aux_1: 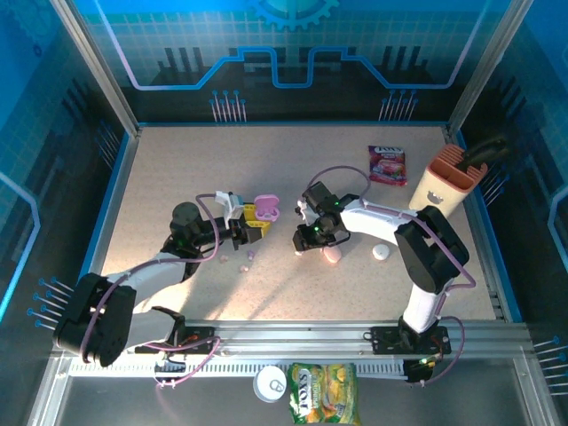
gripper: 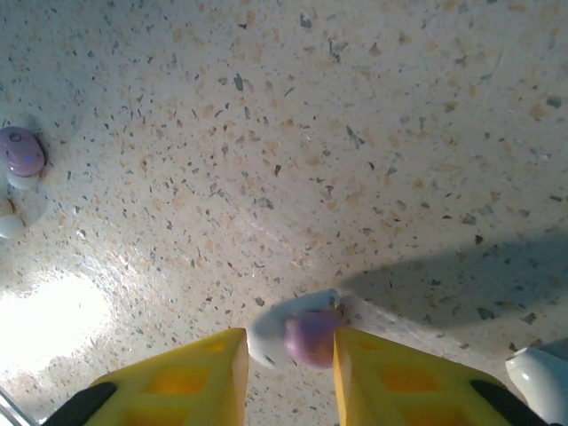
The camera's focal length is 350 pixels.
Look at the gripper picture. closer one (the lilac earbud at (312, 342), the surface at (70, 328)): The lilac earbud at (312, 342)
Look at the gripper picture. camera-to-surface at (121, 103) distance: 13 cm
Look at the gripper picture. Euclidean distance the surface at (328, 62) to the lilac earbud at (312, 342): 8 cm
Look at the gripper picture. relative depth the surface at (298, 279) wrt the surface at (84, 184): -4 cm
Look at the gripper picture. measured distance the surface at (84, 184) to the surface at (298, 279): 11 cm
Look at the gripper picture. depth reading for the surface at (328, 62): 9 cm
